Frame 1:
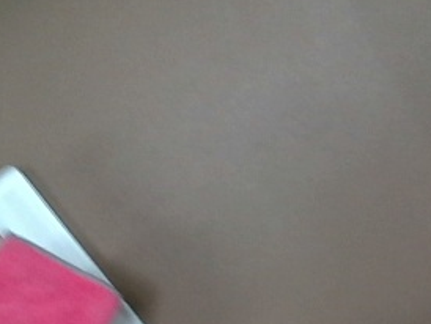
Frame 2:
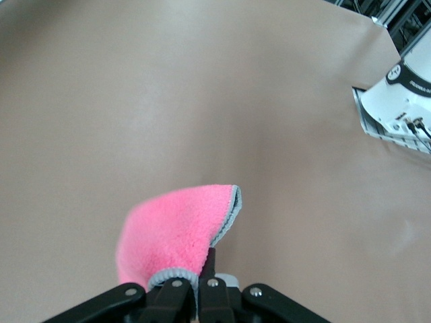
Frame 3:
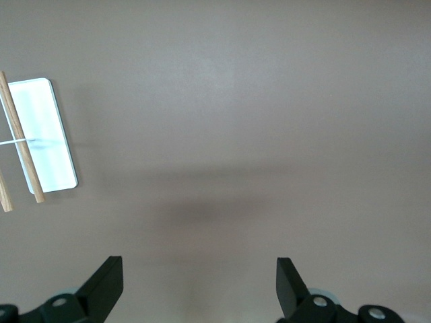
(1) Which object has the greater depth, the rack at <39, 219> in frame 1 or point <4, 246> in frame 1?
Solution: Probably the rack at <39, 219> in frame 1.
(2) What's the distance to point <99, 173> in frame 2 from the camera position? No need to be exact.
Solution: Point <99, 173> in frame 2 sits about 438 mm away.
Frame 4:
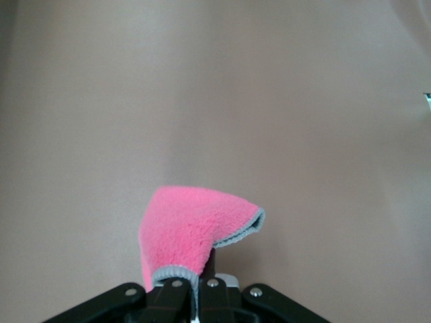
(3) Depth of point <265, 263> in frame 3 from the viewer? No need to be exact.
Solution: Depth: 642 mm.
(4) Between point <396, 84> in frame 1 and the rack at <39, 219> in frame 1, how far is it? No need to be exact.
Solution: My estimate is 399 mm.
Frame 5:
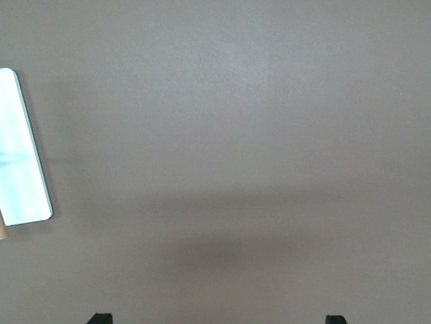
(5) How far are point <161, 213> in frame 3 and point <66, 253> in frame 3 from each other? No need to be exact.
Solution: Just about 251 mm.
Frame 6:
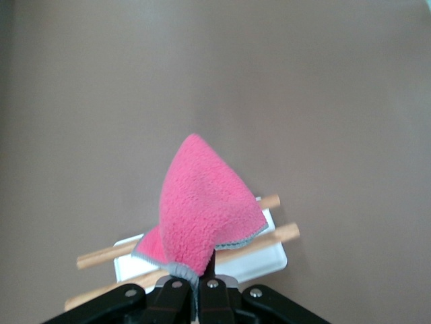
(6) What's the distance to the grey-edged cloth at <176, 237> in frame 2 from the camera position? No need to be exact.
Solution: 152 mm from the camera.
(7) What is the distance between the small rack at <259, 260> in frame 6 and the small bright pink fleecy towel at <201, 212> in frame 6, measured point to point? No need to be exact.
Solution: The distance is about 252 mm.
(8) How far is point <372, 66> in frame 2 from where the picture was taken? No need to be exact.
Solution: About 930 mm.
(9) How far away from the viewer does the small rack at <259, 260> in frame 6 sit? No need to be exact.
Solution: Estimated at 365 mm.
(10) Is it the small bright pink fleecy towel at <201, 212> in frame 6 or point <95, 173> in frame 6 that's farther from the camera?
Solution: Point <95, 173> in frame 6, by depth.
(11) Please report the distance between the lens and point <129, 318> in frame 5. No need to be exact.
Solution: I'd estimate 625 mm.
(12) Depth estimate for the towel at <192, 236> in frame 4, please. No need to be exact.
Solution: Depth: 146 mm.
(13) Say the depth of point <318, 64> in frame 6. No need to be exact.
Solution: Roughly 484 mm.
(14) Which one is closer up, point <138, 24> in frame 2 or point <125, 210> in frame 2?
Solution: Point <125, 210> in frame 2.
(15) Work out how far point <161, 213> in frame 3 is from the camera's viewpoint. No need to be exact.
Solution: Maybe 608 mm.
